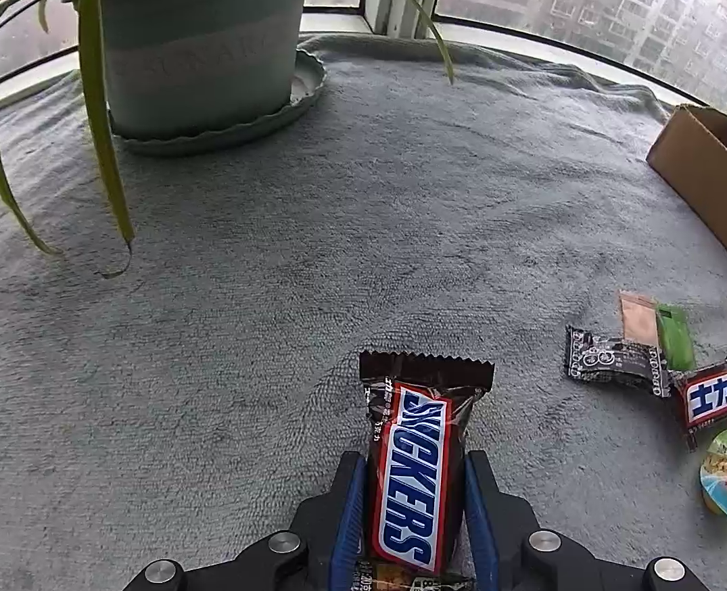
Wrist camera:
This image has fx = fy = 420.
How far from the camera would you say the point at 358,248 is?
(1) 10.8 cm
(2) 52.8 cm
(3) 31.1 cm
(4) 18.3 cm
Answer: (4) 18.3 cm
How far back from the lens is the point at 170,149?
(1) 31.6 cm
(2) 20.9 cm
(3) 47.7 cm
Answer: (2) 20.9 cm
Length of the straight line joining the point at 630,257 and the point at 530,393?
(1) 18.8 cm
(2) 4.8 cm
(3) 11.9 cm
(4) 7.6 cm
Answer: (3) 11.9 cm
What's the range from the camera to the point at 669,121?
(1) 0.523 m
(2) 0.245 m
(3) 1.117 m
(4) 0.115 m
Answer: (2) 0.245 m
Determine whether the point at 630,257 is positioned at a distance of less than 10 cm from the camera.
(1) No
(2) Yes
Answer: (1) No
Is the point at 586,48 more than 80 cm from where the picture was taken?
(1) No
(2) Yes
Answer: (1) No
